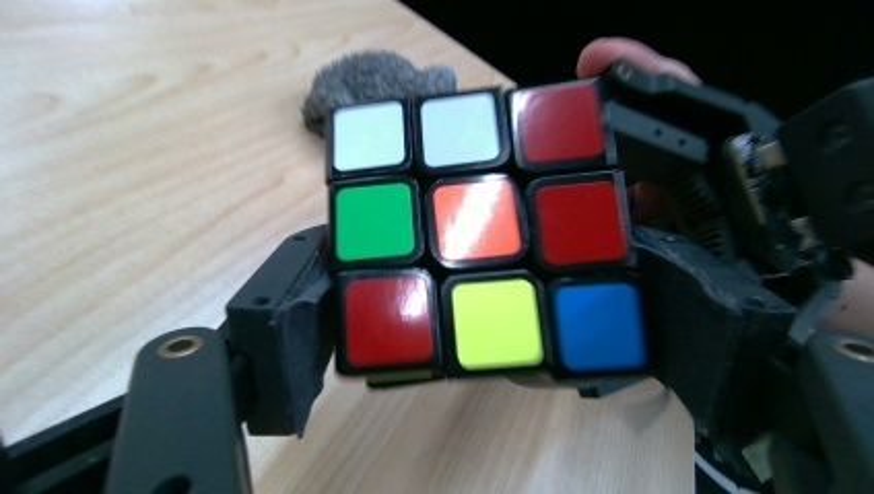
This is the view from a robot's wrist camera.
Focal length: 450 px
**Question:** If this scene were split into depth-ordered layers for compositing, would the layer for the scrambled puzzle cube at [483, 252] sit above the layer for the grey fluff?
**Answer:** Yes

**Question:** Would the scrambled puzzle cube at [483, 252] lead if the grey fluff and the scrambled puzzle cube at [483, 252] got reeled in toward the camera together?
**Answer:** Yes

